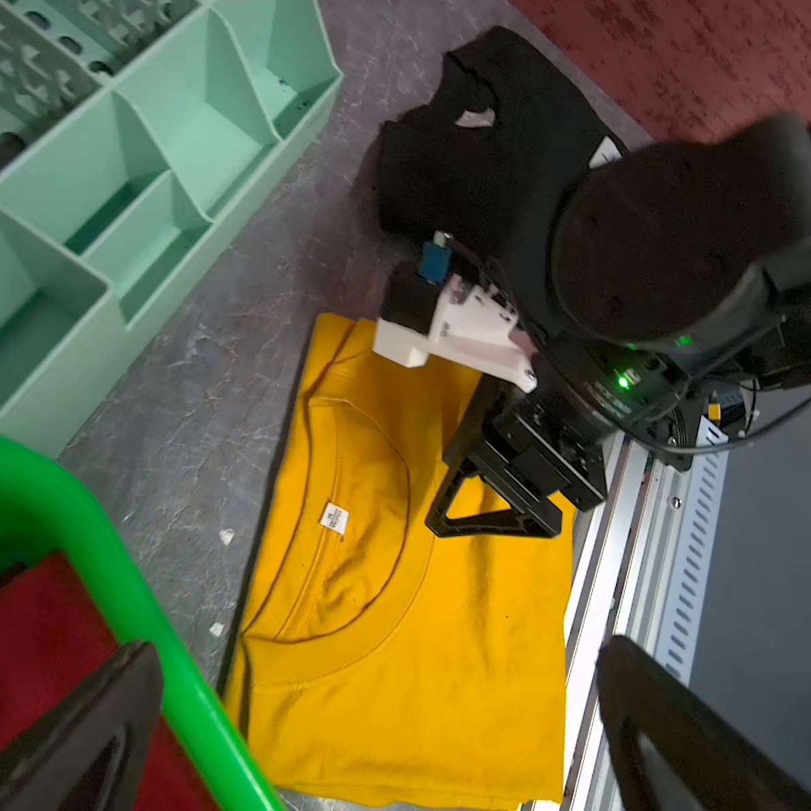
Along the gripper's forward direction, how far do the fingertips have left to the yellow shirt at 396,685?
114 mm
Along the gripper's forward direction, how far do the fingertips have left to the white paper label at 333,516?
168 mm
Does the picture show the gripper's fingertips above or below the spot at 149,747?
Above
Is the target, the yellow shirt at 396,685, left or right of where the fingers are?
Right
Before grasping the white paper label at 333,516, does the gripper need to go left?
Yes
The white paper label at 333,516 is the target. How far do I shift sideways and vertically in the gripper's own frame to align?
Left 27 mm / down 106 mm
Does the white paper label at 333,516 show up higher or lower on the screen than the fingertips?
Higher
